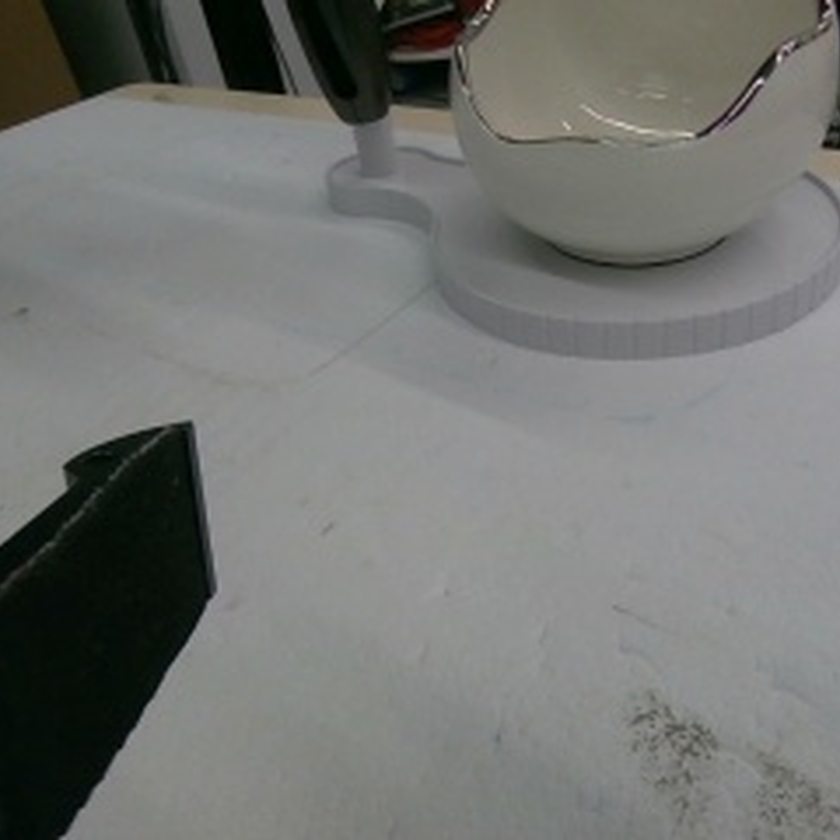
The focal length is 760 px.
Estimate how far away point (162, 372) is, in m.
0.286
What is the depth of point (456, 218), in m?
0.331
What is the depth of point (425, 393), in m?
0.256
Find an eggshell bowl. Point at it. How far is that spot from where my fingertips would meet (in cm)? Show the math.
Where the fingertips would meet: at (544, 478), depth ~ 11.2 cm
Eggshell bowl: at (642, 110), depth ~ 30.5 cm
Ahead = object depth - fingertip depth = 30.5 - 11.2 = 19.3 cm
Right of the fingertips ~ 5.5 cm
Down from the fingertips ~ -13.4 cm
Total distance = sqrt(ahead**2 + right**2 + down**2) = sqrt(19.3**2 + 5.5**2 + (-13.4)**2) = 24.1 cm
